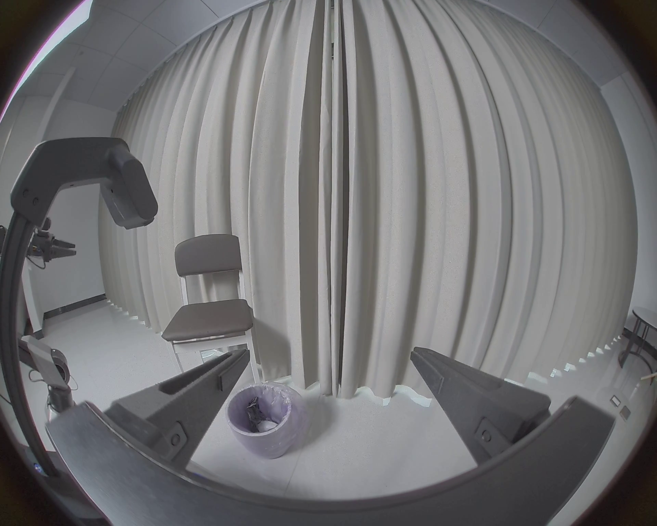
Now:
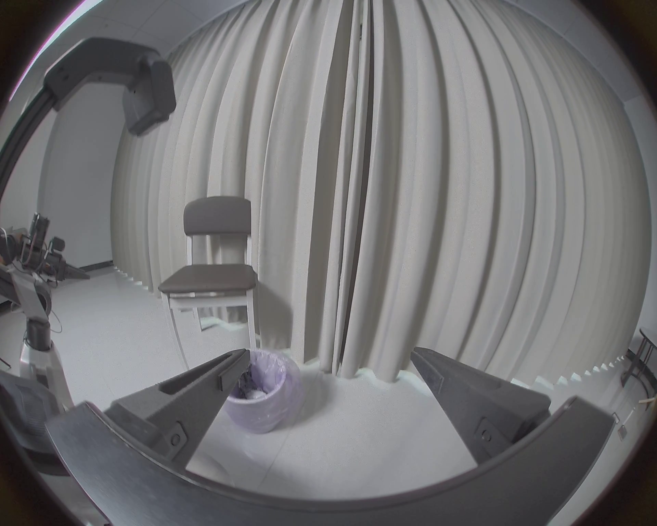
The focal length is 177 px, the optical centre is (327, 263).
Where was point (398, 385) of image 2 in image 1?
[395, 399]
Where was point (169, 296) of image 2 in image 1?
[173, 342]
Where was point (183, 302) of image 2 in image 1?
[186, 347]
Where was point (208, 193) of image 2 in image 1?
[196, 231]
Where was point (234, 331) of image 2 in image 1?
hidden
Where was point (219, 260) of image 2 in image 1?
[213, 297]
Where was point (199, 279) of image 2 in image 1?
[199, 324]
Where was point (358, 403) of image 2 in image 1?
[360, 419]
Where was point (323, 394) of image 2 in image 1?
[327, 415]
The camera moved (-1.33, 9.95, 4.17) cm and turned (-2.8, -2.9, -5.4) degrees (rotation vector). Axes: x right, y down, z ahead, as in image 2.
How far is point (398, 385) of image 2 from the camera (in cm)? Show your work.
Same point in image 1: (395, 399)
Lens distortion: too large to triangulate
Estimated depth: about 70.9 cm
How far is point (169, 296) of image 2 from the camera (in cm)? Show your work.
Same point in image 1: (173, 342)
Lens distortion: too large to triangulate
Estimated depth: about 51.3 cm
